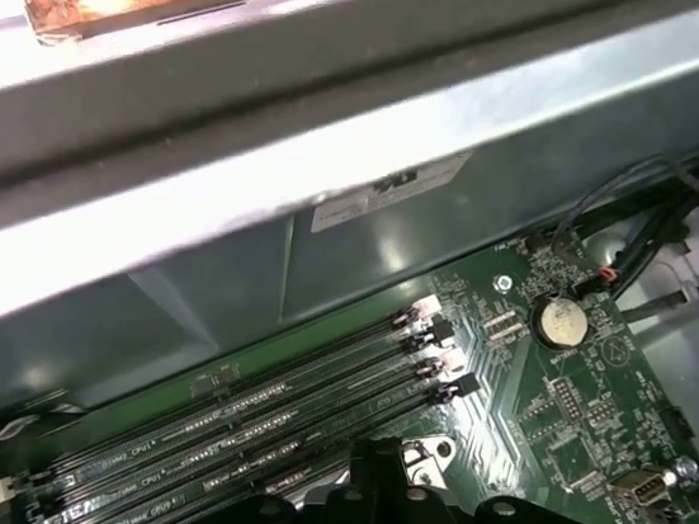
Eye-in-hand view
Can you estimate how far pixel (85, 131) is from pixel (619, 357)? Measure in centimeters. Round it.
approx 22 cm
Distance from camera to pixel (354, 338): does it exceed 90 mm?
yep
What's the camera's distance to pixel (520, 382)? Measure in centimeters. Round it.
20 cm or so.
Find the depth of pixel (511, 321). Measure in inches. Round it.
That's 8 in.
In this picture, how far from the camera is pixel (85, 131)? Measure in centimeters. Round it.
4 cm or so.
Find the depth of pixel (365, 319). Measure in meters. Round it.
It's roughly 0.19 m from the lens.
